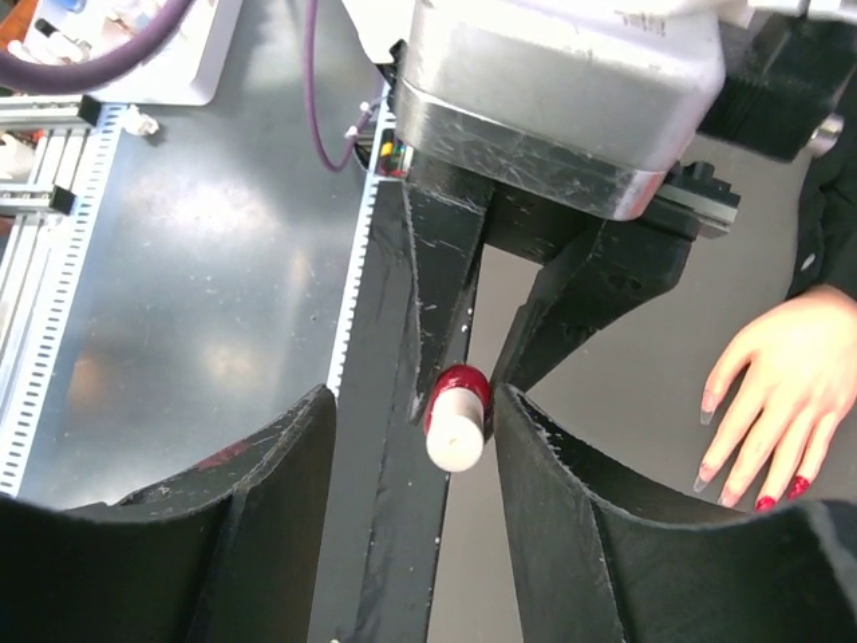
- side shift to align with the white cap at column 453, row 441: Right: 1 cm.
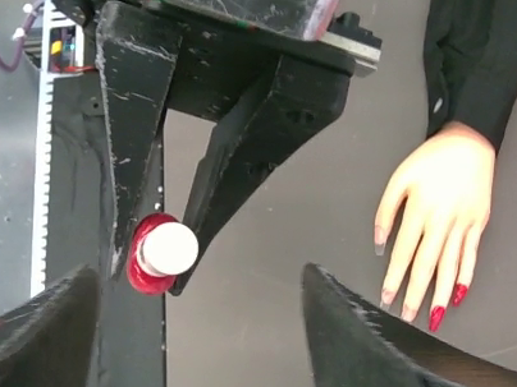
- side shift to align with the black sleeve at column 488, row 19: Right: 25 cm.
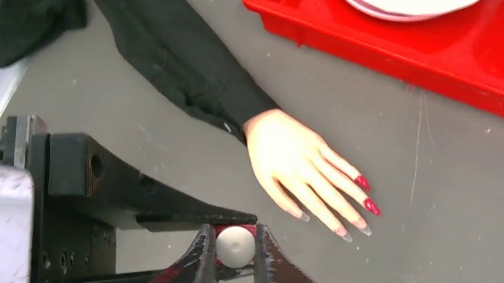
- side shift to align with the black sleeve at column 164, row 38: Left: 10 cm.
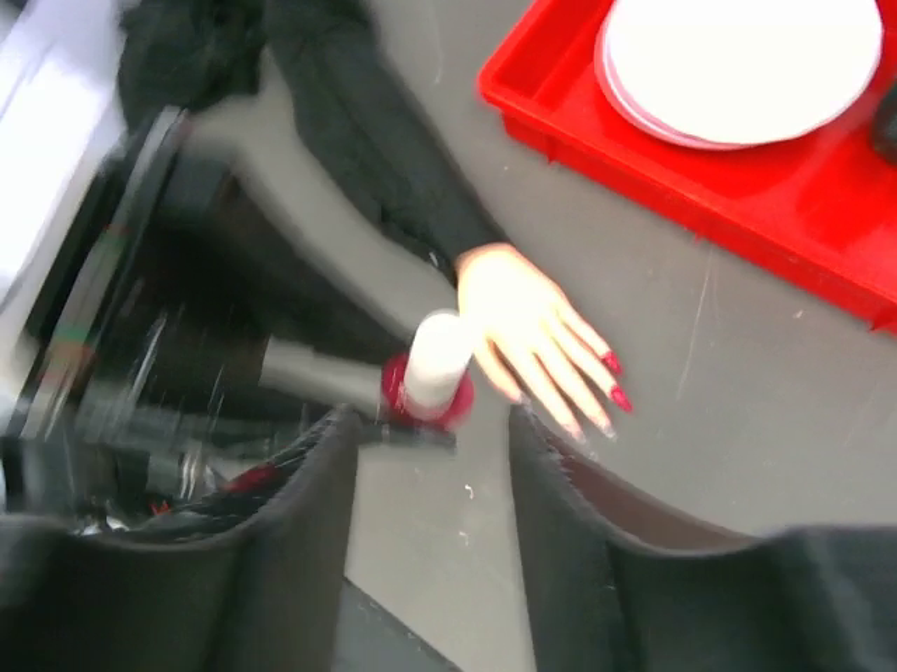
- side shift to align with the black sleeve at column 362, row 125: Left: 7 cm.
